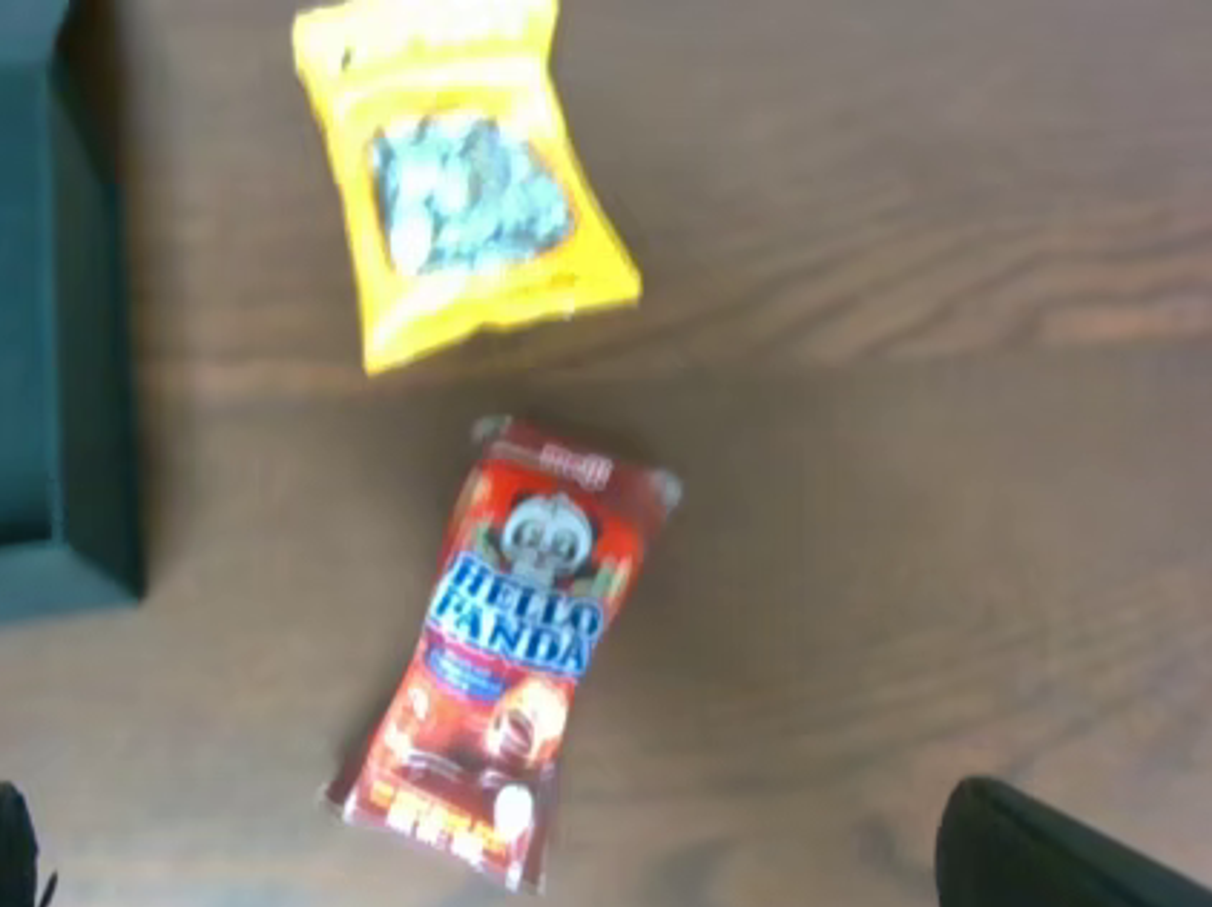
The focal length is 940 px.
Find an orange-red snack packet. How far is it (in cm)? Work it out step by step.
Position in the image: (561, 506)
Edge pixels: (431, 845), (574, 445)
Apparent size = sqrt((574 - 431)^2 + (845 - 445)^2) = 425 px
Real size: about 13.8 cm
Depth = focal length * real size / apparent size = 940 * 13.8 / 425 = 30.5 cm
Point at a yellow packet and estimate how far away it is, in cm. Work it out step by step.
Position in the image: (486, 245)
Edge pixels: (342, 192), (568, 136)
Apparent size = sqrt((568 - 342)^2 + (192 - 136)^2) = 233 px
Real size: about 9.7 cm
Depth = focal length * real size / apparent size = 940 * 9.7 / 233 = 39.1 cm
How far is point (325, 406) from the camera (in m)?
0.370
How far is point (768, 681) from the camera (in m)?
0.348
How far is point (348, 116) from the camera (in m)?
0.380
